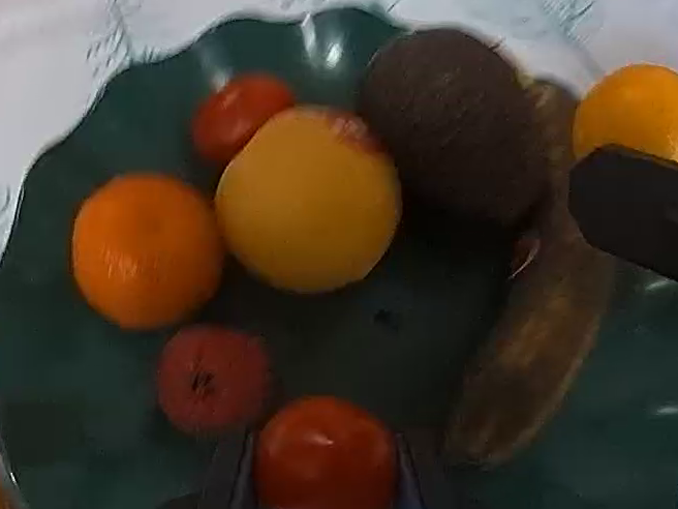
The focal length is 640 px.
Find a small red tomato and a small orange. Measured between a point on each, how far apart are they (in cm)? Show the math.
Small red tomato: pixel (327, 467), depth: about 10.7 cm
Small orange: pixel (149, 252), depth: about 17.2 cm
Offset across the image: about 6.3 cm
Depth offset = 17.2 - 10.7 = 6.5 cm
Total distance = sqrt(offset across the image^2 + depth offset^2) = sqrt(6.3^2 + 6.5^2) = 9.1 cm
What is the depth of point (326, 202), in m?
0.172
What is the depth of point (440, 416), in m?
0.198
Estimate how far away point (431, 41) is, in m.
0.190
